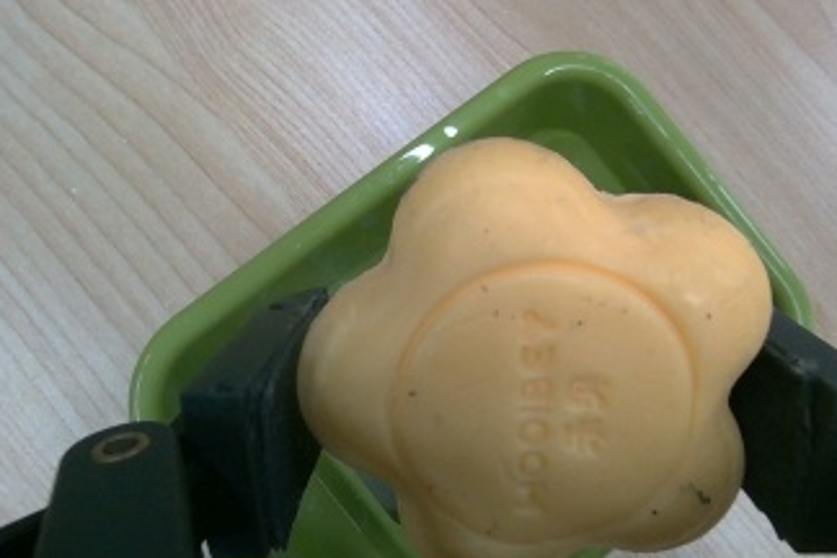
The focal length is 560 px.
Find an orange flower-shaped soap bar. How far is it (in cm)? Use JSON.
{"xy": [523, 362], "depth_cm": 6.0}
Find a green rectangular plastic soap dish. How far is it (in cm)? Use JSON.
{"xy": [569, 104], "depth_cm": 13.1}
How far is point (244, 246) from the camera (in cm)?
15.1
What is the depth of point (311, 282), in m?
0.124
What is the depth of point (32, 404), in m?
0.144
